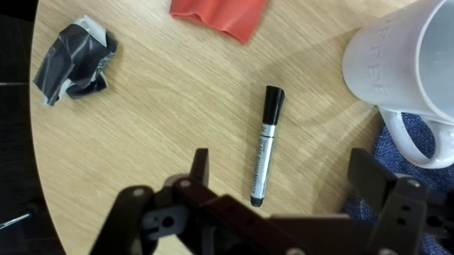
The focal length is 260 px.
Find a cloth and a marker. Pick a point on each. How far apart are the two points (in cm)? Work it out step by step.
Cloth: at (437, 177), depth: about 28.1 cm
Marker: at (275, 96), depth: about 26.3 cm
Offset in the image plane: about 19.8 cm
Depth offset = 28.1 - 26.3 = 1.8 cm
Straight-line distance = sqrt(offset in the image plane^2 + depth offset^2) = sqrt(19.8^2 + 1.8^2) = 19.9 cm
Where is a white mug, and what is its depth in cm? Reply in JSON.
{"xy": [398, 64], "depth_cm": 17.8}
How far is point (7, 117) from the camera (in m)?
1.021
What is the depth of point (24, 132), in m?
1.032
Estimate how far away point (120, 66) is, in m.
0.276
